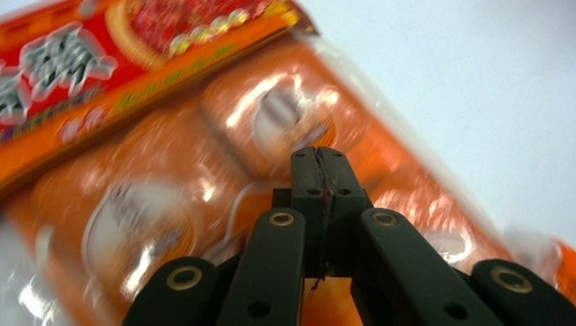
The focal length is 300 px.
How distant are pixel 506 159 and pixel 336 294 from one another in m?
0.123

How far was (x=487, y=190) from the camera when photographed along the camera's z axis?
0.144 m

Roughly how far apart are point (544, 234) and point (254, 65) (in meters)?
0.158

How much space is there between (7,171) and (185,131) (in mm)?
66

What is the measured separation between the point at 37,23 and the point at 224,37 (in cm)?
8.7

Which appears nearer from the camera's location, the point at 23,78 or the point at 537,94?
the point at 23,78

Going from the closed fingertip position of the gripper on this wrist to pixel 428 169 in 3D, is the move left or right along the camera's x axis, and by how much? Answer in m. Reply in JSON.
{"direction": "right", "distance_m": 0.058}

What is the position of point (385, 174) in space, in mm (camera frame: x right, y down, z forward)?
(43, 5, 129)

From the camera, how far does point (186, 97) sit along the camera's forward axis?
0.438ft

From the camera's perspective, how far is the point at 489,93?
0.555ft

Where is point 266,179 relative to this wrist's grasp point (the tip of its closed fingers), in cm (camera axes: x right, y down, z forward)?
(-1.8, -0.1, 0.3)

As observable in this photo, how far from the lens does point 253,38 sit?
0.146 m

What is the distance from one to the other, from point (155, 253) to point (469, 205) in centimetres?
13.8

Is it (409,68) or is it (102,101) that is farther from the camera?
(409,68)

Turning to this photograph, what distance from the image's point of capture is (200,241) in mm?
100

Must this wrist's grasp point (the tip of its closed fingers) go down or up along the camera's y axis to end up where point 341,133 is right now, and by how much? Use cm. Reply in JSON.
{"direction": "up", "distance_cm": 2.1}

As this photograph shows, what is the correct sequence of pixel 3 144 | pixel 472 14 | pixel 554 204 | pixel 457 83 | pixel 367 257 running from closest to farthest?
1. pixel 367 257
2. pixel 3 144
3. pixel 554 204
4. pixel 457 83
5. pixel 472 14

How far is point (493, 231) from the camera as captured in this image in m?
0.135

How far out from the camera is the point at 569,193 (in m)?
0.149

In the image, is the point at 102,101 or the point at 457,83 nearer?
the point at 102,101

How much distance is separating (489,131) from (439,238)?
0.270ft

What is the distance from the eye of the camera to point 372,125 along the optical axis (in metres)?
0.143

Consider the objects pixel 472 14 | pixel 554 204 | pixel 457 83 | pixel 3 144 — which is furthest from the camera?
pixel 472 14

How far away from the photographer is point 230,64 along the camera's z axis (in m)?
0.140

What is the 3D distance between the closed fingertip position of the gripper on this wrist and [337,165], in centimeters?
2.3

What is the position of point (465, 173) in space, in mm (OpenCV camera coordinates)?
(88, 5, 146)

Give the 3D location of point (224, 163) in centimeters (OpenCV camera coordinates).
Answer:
(-2.7, 0.0, 12.7)
